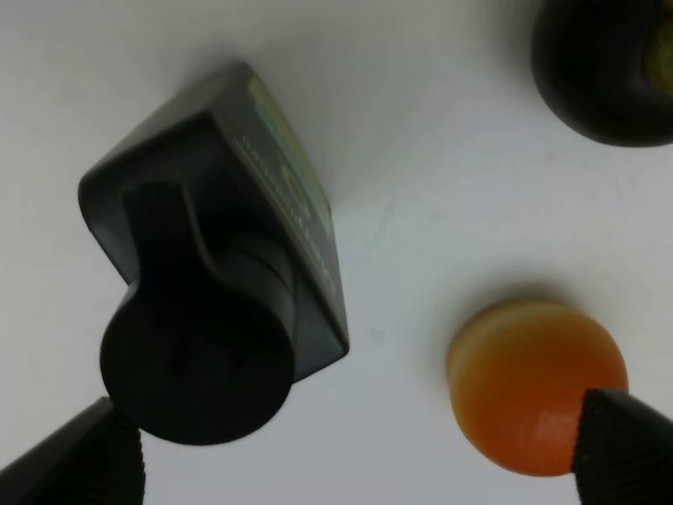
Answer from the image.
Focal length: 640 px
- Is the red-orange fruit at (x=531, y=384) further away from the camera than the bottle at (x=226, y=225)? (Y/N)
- Y.
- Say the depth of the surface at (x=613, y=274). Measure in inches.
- The estimated depth of the surface at (x=613, y=274) from the camera is 10.4 in.
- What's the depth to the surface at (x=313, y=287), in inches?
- Seen from the camera, the surface at (x=313, y=287) lies at a depth of 5.8 in.
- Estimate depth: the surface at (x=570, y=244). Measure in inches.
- In camera coordinates, the surface at (x=570, y=244) has a depth of 10.1 in.
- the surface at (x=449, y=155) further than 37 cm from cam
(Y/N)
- N.
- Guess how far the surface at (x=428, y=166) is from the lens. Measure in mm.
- The distance from the camera to the surface at (x=428, y=166) is 239 mm.
